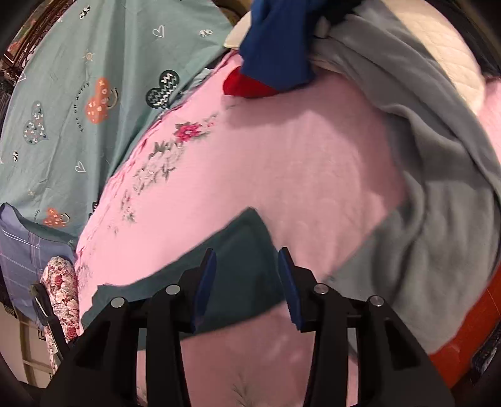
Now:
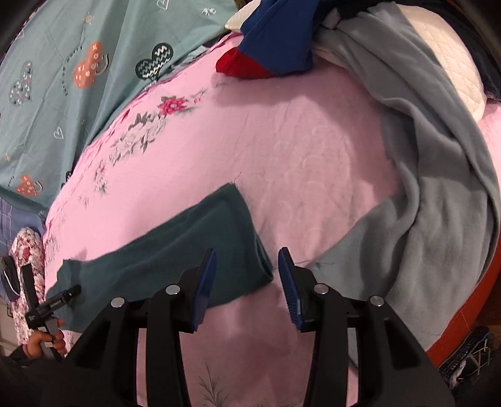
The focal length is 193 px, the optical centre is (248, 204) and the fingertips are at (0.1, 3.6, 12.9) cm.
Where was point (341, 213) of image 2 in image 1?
[353, 227]
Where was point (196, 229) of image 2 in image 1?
[223, 253]
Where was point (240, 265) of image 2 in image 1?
[262, 284]
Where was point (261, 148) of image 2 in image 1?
[275, 169]
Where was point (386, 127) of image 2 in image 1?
[391, 134]
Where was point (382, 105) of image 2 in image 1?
[383, 112]
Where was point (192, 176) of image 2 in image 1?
[214, 202]
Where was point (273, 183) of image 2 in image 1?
[289, 204]
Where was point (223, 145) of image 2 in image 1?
[241, 169]
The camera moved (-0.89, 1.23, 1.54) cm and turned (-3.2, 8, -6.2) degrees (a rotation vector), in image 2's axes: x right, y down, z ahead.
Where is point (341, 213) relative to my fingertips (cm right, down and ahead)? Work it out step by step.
Same point in image 1: (353, 227)
Lens distortion: too large to triangulate
Depth by eye ≈ 13.9 cm
Right of the camera ≈ 7.3 cm
Down from the camera ≈ 0.7 cm
From the fingertips = (right, down, depth) − fingertips = (7.3, 0.7, 13.9) − (0.1, 3.6, 12.9) = (7.2, -2.9, 1.0) cm
Would the fingertips close on that exact spot? no
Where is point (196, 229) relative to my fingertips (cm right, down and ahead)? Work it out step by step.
Same point in image 1: (223, 253)
Lens distortion: small
Corrected for the turn = (223, 253) rotated by (3.2, -8, 6.2) degrees = (191, 238)
Parallax in y = 238 − 229 = 9 px, too small to triangulate
Depth by eye ≈ 18.2 cm
Right of the camera ≈ -5.1 cm
Down from the camera ≈ 2.4 cm
From the fingertips = (right, down, depth) − fingertips = (-5.1, 2.4, 18.2) − (0.1, 3.6, 12.9) = (-5.2, -1.2, 5.3) cm
Would the fingertips close on that exact spot? no
